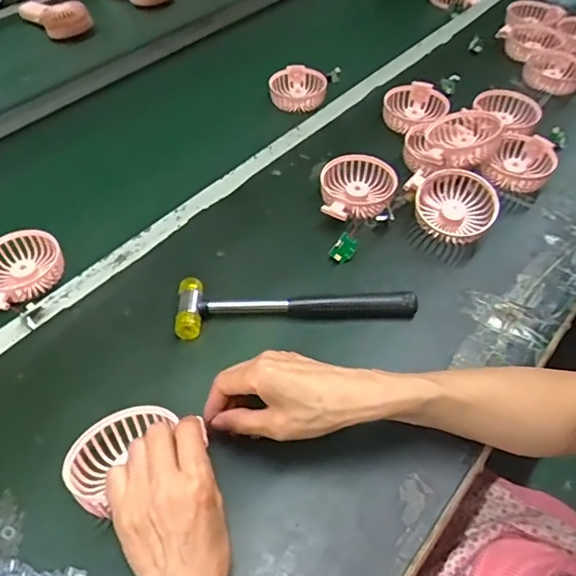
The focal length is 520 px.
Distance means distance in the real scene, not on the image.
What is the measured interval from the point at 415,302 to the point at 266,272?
0.534 ft

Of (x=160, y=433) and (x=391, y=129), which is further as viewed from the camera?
(x=391, y=129)

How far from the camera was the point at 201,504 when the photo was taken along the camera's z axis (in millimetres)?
339

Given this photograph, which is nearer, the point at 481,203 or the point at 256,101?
the point at 481,203

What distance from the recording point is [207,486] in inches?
13.72

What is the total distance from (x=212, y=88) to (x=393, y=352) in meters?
0.559

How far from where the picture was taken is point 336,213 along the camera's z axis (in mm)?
593

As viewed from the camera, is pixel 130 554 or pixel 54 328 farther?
pixel 54 328

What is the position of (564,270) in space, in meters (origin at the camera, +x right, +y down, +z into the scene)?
(0.304, -0.019, 0.573)

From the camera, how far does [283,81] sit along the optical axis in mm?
830

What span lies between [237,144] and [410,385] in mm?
618

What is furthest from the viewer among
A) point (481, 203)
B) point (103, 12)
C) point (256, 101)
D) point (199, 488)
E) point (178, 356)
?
point (103, 12)

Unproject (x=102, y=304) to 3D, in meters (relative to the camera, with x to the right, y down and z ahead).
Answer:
(-0.190, 0.017, 0.533)

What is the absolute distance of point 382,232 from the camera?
23.86 inches

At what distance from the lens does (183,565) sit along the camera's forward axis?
33.4cm

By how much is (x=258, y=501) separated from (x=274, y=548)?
3.8 cm

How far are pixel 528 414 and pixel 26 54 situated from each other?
104.7 cm

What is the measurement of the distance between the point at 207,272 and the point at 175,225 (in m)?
0.098

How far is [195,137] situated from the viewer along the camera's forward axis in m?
0.916

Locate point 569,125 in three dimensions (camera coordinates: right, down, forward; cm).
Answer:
(39.6, -23.0, 73.3)

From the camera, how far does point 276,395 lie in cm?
39.7

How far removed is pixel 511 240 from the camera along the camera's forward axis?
606 mm

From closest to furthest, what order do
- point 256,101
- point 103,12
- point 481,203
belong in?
point 481,203 < point 256,101 < point 103,12
